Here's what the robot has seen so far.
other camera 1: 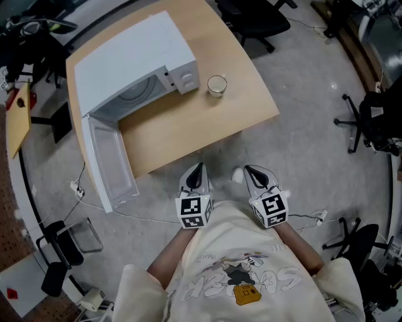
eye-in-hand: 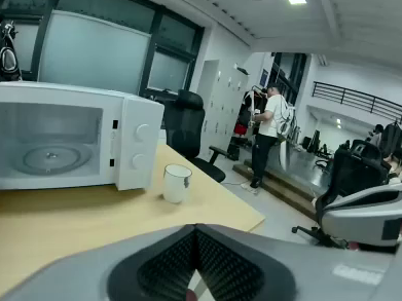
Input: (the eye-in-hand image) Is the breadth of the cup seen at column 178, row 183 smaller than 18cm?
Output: Yep.
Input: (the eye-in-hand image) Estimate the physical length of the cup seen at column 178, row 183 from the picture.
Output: 10.9cm.
